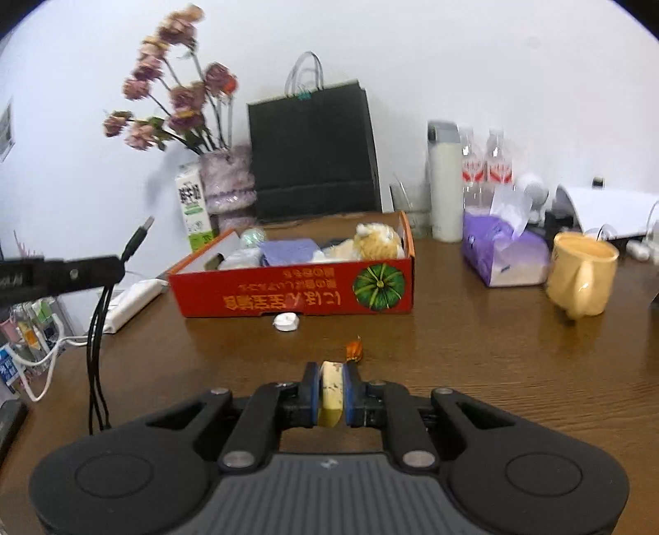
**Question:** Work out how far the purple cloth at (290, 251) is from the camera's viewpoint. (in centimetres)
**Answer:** 49.6 centimetres

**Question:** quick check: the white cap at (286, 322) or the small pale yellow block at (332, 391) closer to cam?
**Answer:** the small pale yellow block

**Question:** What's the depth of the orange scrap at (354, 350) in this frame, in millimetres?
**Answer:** 285 millimetres

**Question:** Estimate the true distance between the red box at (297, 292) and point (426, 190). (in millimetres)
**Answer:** 417 millimetres

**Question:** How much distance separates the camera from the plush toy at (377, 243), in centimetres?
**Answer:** 31.9 centimetres

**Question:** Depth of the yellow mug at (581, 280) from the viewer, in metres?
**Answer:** 0.244 metres

